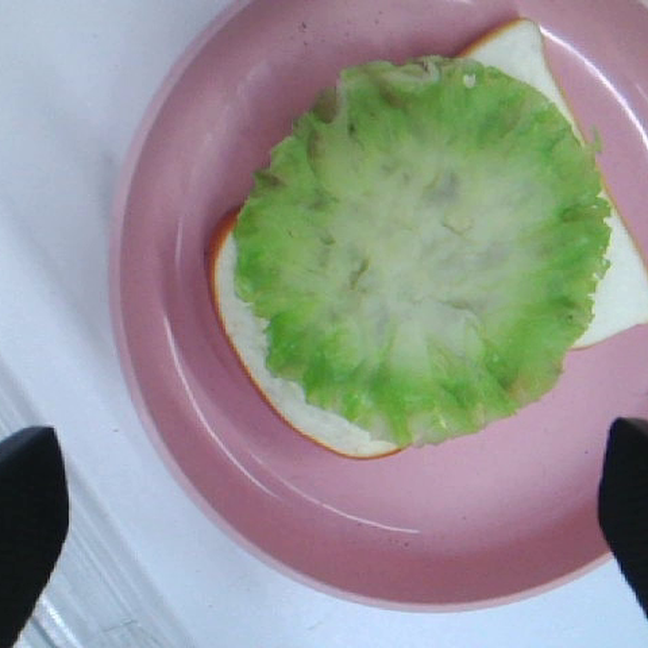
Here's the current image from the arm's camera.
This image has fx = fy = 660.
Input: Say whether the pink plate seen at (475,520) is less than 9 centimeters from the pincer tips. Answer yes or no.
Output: No
